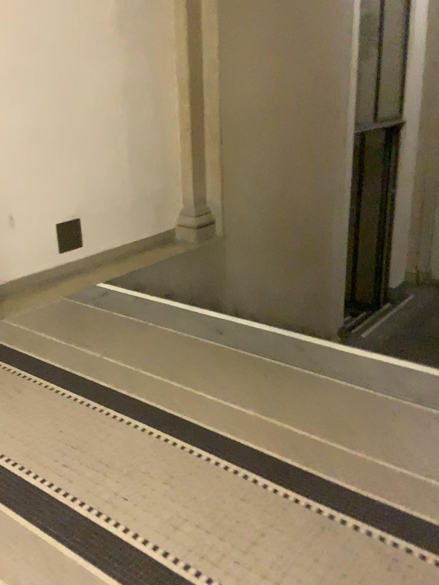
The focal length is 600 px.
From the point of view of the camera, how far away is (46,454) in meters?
2.18

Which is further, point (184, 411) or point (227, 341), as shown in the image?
point (227, 341)

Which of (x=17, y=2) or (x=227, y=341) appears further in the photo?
(x=17, y=2)

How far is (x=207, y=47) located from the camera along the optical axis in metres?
4.50

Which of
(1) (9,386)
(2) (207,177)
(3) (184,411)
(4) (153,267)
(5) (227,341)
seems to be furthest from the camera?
(2) (207,177)

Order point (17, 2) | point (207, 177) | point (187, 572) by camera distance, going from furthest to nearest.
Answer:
1. point (207, 177)
2. point (17, 2)
3. point (187, 572)

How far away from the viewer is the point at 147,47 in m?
4.31

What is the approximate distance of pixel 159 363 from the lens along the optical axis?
9.33 feet

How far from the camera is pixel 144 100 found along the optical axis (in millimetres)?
4399

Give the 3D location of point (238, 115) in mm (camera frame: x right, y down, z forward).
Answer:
(155, -1456, 4864)

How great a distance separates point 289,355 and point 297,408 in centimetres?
49

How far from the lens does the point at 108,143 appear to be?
4.19 metres

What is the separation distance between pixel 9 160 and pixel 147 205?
51.5 inches

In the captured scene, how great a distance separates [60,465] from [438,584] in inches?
49.6

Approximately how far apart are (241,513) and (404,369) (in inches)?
46.7

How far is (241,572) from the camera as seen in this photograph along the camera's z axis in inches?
65.1

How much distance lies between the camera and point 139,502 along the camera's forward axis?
1933 mm

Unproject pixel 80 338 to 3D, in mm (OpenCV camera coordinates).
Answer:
(-732, 240, 3120)

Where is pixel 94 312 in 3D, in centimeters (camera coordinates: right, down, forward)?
(-72, 12, 344)

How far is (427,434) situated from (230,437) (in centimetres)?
74

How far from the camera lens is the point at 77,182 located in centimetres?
404

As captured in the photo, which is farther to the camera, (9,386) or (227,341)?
(227,341)

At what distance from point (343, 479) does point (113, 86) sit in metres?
3.16
